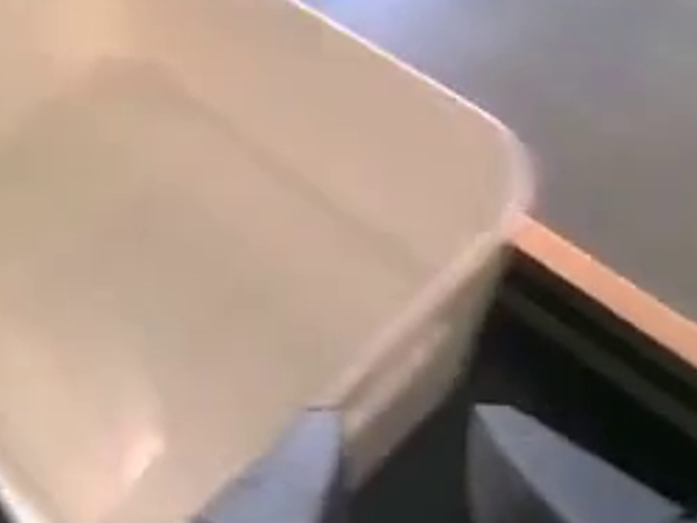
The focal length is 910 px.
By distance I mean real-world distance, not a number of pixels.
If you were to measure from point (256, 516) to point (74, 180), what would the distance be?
0.830 feet

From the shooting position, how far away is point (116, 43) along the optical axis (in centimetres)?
31.1

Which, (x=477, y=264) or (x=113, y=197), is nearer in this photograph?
(x=477, y=264)

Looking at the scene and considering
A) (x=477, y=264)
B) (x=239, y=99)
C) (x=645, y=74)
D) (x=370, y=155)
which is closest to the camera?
(x=477, y=264)

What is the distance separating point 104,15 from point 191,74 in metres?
0.04

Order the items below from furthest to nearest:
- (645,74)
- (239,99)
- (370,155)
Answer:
(645,74) → (239,99) → (370,155)

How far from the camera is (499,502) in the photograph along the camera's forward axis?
0.295ft

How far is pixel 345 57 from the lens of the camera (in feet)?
0.77

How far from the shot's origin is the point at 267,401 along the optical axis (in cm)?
25.7

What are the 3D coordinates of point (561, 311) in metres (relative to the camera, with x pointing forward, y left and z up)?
(0.271, -0.063, -0.015)

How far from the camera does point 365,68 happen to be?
0.23m

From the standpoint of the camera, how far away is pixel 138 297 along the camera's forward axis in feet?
0.93

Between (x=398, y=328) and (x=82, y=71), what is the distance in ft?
0.60

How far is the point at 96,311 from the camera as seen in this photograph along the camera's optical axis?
0.923 ft

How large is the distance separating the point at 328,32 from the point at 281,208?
73 mm

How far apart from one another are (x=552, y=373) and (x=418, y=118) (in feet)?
0.29

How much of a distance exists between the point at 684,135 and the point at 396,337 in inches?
37.90

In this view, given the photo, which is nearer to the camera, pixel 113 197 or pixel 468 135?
pixel 468 135

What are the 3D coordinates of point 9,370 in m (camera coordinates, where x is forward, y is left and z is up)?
(0.271, 0.102, -0.033)

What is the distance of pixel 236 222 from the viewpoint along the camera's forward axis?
0.29 meters

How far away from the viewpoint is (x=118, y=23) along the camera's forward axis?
0.31m

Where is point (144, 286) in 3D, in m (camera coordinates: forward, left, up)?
(0.285, 0.064, -0.008)

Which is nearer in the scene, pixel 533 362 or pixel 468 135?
pixel 468 135
